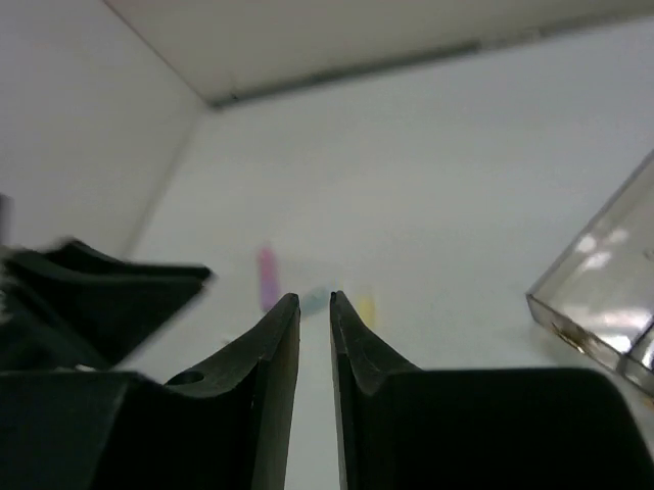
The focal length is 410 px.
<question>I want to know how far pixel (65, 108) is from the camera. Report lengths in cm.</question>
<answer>approximately 69.0 centimeters</answer>
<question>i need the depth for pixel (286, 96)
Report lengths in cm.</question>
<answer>approximately 77.9 centimeters</answer>
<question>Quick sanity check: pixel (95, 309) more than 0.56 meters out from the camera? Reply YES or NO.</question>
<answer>NO</answer>
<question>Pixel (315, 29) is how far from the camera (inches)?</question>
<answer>approximately 26.8 inches</answer>
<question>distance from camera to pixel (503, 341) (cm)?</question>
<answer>approximately 38.6 centimeters</answer>
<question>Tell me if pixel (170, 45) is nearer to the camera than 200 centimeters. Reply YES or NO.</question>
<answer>YES</answer>
